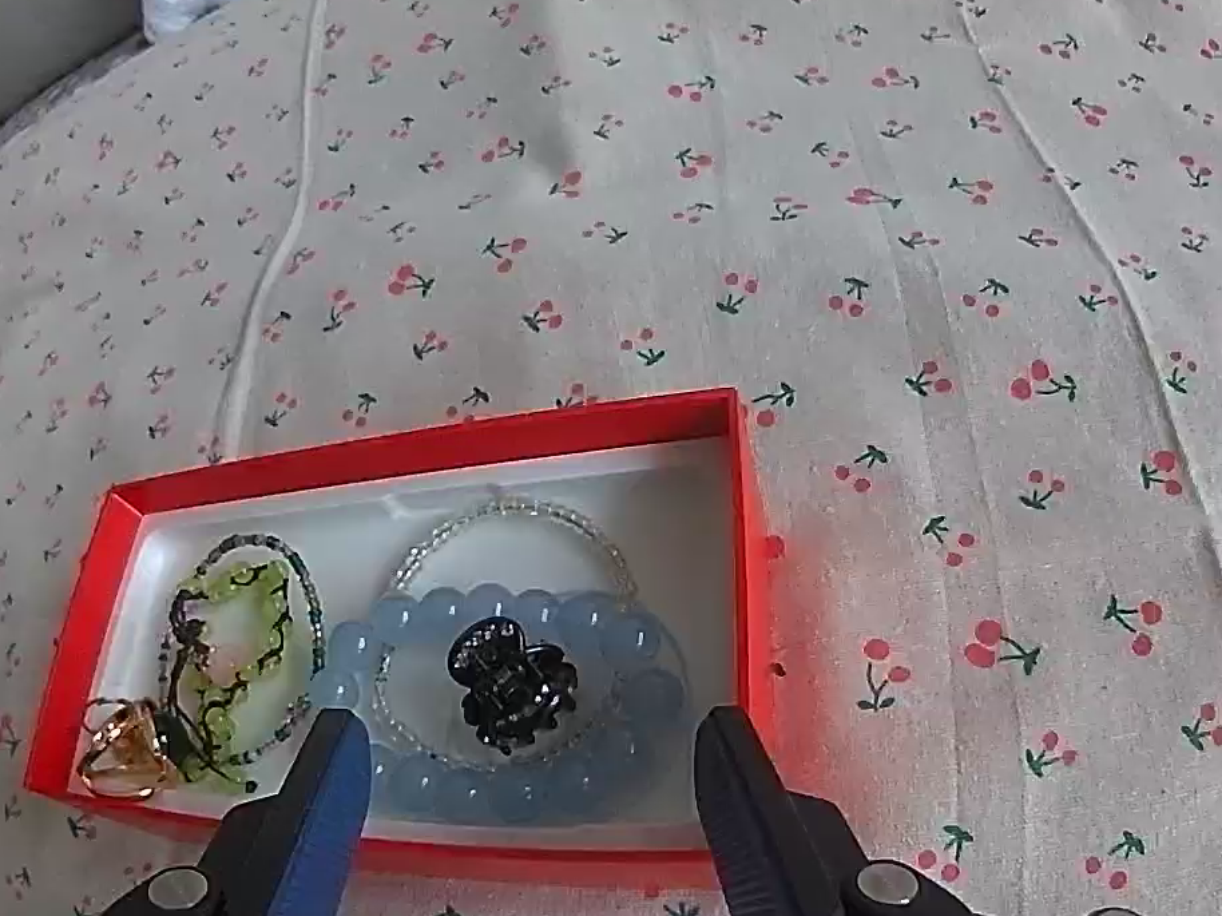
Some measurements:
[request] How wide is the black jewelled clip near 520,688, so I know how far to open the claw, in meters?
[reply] about 0.022 m
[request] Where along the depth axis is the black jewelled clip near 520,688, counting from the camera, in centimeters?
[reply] about 15.4 cm
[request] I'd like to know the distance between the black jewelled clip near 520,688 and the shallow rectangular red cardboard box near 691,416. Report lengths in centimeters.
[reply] about 6.5 cm
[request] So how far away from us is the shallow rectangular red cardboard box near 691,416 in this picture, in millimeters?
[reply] about 166 mm
